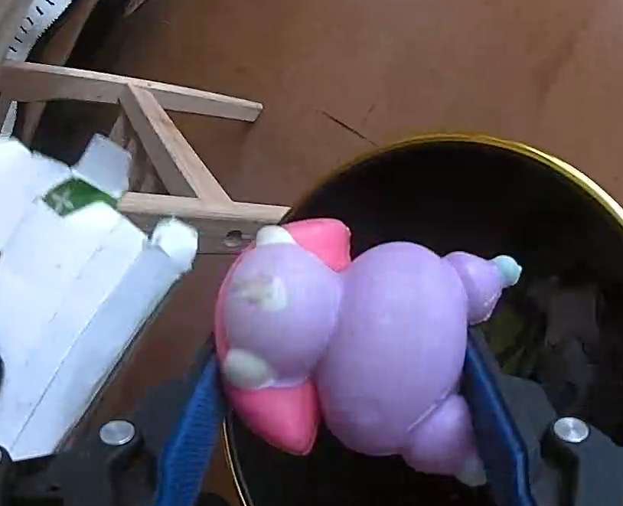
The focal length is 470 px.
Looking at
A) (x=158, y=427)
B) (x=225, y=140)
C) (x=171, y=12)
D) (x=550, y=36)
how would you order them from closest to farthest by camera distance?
(x=158, y=427), (x=550, y=36), (x=225, y=140), (x=171, y=12)

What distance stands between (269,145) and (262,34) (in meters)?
0.277

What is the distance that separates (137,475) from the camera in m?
0.071

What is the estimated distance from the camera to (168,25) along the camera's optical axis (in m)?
1.229

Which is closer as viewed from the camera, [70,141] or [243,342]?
[243,342]

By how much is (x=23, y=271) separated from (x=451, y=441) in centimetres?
14.4

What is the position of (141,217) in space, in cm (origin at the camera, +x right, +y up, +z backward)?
(-12.7, 2.5, -33.5)

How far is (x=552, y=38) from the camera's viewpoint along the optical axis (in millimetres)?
463

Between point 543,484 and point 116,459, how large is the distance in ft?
0.238

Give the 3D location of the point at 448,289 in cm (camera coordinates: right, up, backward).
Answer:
(3.2, -0.9, -10.7)

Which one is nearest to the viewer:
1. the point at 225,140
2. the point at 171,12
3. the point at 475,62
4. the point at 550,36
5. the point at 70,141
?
the point at 550,36

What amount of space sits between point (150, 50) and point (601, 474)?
4.841 ft

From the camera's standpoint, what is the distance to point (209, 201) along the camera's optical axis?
1.238ft

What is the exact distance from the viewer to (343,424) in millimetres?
105

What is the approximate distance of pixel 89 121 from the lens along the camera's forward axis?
143.4 centimetres

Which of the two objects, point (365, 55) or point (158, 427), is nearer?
point (158, 427)

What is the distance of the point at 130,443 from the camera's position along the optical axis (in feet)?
0.243

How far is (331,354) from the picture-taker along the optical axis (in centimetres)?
10.5

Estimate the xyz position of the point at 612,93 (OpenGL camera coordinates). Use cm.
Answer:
(31.7, 16.7, -40.5)

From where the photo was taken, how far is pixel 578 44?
1.438 ft

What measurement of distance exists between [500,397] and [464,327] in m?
0.022

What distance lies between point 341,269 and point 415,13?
2.041 feet

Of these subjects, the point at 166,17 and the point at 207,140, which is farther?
the point at 166,17
